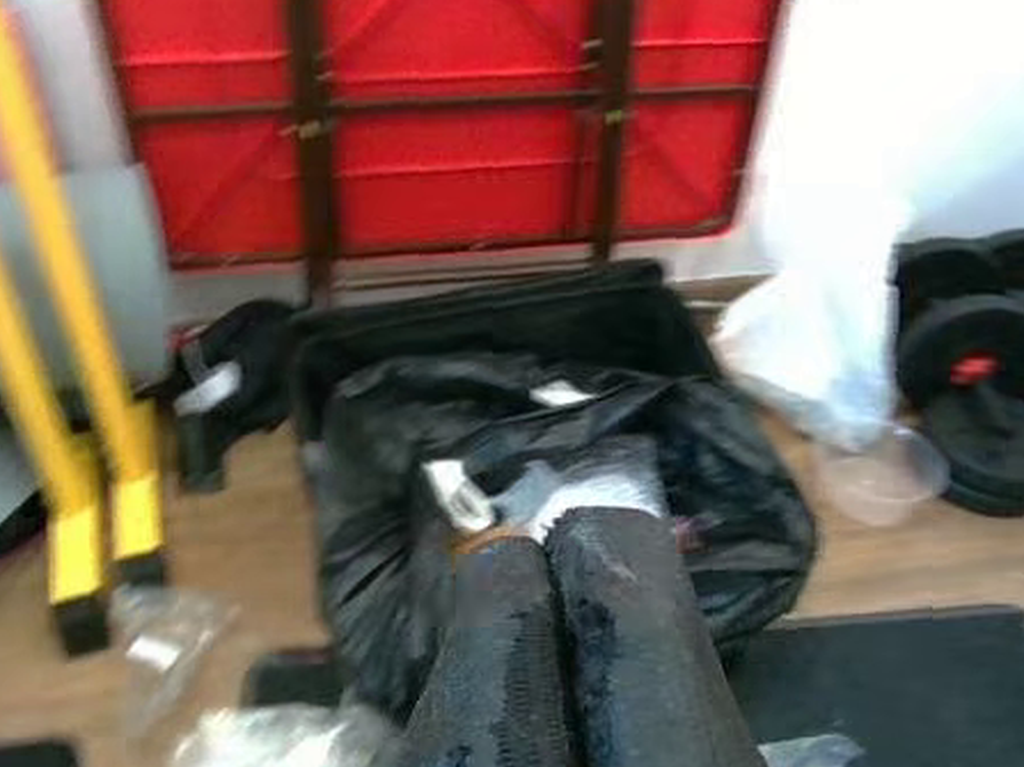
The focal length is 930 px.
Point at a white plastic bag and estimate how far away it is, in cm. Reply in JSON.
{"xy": [805, 337], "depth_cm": 130.4}
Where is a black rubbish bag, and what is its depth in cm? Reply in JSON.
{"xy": [408, 413], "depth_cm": 104.1}
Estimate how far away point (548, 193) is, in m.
1.279
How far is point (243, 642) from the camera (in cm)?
103.8
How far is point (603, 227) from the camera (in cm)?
126.5
